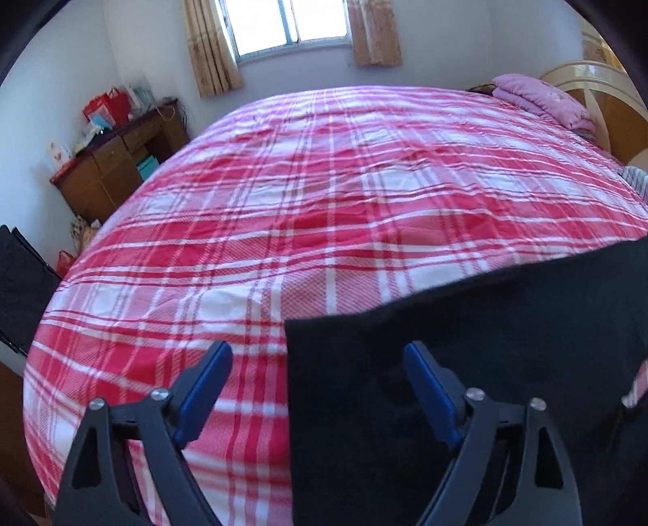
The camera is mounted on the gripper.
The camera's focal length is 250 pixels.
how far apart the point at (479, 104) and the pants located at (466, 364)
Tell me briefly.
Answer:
approx 103.3 cm
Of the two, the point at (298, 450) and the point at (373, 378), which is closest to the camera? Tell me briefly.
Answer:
The point at (298, 450) is closer to the camera.
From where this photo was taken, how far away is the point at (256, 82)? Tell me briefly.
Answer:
Close to 156.5 cm.
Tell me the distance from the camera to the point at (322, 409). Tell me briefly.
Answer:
About 11.7 cm from the camera.
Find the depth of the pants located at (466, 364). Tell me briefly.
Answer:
Roughly 12.4 cm.
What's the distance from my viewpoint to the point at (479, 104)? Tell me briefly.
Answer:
The camera is 62.9 cm from the point at (479, 104).
